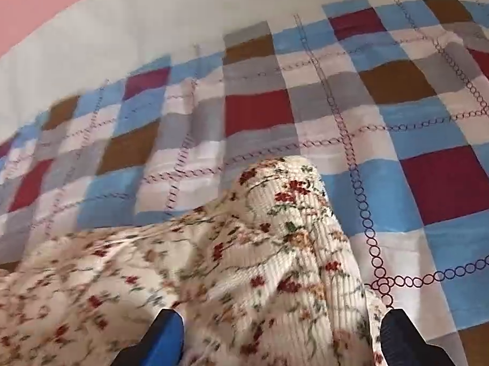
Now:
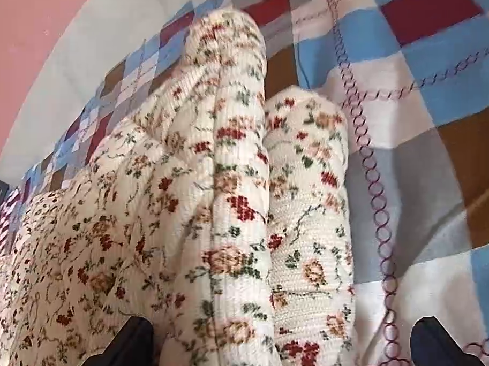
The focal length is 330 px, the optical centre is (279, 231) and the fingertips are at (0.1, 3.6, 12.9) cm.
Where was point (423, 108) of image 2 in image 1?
[445, 307]
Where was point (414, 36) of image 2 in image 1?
[436, 214]
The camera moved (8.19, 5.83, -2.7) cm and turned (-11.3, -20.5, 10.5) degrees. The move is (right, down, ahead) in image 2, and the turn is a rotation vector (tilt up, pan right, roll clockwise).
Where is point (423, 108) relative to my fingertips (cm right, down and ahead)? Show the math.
Same point in image 1: (445, 307)
Lens distortion: significant, but it mostly cancels in the depth
Corrected for the turn = (445, 307) rotated by (11.3, 20.5, -10.5) degrees = (638, 200)
Shift in x = 638 − 423 = 215 px
Pixels from centre = 638 − 279 = 359 px
Depth = (focal length × move right − pixels from centre × move ahead) / shift = (330 × 8.19 − 359 × (-2.7)) / 215 = (2702.7 − (-969.3)) / 215 = 3672 / 215 = 17.1 cm
Right of the camera ≈ 8.4 cm
Down from the camera ≈ -7.2 cm
From the fingertips = (right, down, depth) − fingertips = (8.4, -7.2, 17.1) − (0.1, 3.6, 12.9) = (8.3, -10.8, 4.2) cm
Between the fingers? no
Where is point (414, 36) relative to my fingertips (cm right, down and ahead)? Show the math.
Same point in image 1: (436, 214)
Lens distortion: significant, but it mostly cancels in the depth
Corrected for the turn = (436, 214) rotated by (11.3, 20.5, -10.5) degrees = (617, 79)
Shift in x = 617 − 414 = 203 px
Pixels from centre = 617 − 279 = 338 px
Depth = (focal length × move right − pixels from centre × move ahead) / shift = (330 × 8.19 − 338 × (-2.7)) / 203 = (2702.7 − (-912.6)) / 203 = 3615.3 / 203 = 17.8 cm
Right of the camera ≈ 8.9 cm
Down from the camera ≈ -12.9 cm
From the fingertips = (right, down, depth) − fingertips = (8.9, -12.9, 17.8) − (0.1, 3.6, 12.9) = (8.8, -16.5, 4.9) cm
Between the fingers? no
